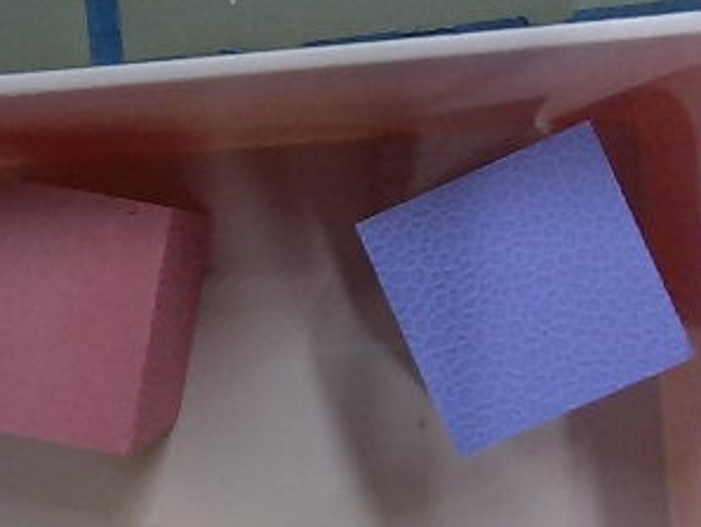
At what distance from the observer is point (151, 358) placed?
27.3 cm

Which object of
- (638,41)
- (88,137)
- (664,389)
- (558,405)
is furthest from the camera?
(664,389)

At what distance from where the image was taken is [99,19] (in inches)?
12.75

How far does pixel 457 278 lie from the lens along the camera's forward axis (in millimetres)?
262

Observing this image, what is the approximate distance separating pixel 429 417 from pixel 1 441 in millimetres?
129

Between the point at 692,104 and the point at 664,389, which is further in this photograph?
the point at 664,389

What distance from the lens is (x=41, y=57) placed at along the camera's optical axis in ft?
1.066

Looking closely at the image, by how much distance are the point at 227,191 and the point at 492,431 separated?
111 millimetres

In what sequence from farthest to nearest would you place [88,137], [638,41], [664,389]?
[664,389] > [88,137] > [638,41]

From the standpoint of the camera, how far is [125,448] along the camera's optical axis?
26.7 centimetres

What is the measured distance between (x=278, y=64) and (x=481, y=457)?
5.88 inches

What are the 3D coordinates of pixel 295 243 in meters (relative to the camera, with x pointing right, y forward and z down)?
(-0.016, 0.322, -0.006)

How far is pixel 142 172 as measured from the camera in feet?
1.060

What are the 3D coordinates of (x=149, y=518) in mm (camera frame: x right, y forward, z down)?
(-60, 327, 76)

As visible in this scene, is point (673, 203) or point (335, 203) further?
point (335, 203)

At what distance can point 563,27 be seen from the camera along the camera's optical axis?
8.61 inches

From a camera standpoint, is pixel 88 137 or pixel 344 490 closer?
pixel 88 137

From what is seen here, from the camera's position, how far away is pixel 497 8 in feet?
1.049

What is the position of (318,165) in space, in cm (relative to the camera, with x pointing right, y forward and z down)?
(-0.9, 32.1, -2.9)

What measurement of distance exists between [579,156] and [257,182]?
0.337 feet

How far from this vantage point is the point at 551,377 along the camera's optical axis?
10.30 inches

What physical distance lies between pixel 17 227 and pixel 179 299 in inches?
1.92
